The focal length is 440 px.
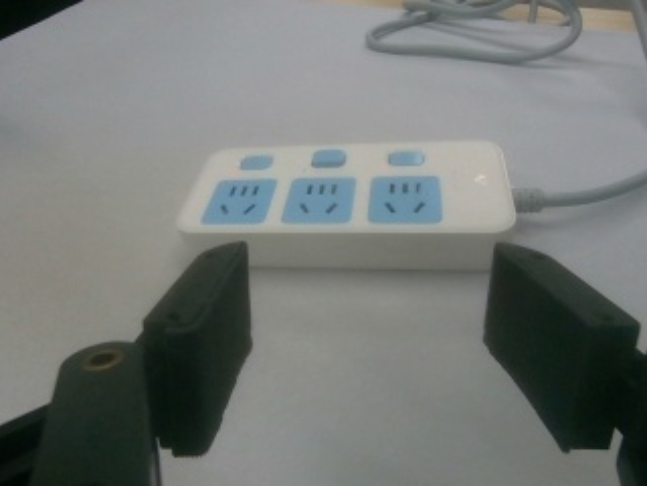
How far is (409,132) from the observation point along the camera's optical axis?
29.8 centimetres

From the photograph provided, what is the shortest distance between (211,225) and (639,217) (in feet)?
0.718

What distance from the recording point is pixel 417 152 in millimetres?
235

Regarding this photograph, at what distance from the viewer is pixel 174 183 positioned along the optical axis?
0.962 feet

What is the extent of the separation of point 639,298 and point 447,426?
0.107 m

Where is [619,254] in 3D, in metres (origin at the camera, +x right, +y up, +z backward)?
(0.144, -0.005, -0.209)

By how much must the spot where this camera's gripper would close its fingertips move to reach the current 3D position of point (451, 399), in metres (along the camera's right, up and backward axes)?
(0.040, -0.054, -0.061)

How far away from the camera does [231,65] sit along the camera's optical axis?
40.0 cm

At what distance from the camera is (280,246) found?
0.704 ft

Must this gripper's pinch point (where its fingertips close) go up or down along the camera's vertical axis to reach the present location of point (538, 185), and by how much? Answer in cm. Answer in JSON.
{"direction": "up", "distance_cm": 4.2}

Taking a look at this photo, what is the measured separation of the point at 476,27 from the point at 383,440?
0.368 metres

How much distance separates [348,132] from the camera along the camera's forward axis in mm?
307

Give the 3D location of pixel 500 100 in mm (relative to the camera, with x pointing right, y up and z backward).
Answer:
(126, 102, -310)

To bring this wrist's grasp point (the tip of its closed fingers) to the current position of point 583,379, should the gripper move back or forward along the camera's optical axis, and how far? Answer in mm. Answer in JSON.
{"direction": "back", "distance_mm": 43}

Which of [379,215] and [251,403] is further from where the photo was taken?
[379,215]

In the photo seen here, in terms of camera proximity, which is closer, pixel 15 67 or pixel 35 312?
pixel 35 312

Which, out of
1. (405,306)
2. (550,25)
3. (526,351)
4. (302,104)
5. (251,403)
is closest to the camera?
(526,351)

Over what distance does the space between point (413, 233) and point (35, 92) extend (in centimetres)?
40.3

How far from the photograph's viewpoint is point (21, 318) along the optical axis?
231 mm

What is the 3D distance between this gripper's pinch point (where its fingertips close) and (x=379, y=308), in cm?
9.8

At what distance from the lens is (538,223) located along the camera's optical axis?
22.8cm

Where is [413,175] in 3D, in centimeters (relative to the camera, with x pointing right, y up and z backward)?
(4.6, 3.4, -22.2)

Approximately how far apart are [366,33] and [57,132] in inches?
10.86

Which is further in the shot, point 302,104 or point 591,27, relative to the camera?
point 591,27

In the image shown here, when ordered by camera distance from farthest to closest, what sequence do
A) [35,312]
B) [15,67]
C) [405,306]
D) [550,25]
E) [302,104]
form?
[15,67], [550,25], [302,104], [35,312], [405,306]

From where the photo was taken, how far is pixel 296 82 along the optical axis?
1.195ft

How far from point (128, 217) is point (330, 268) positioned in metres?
0.138
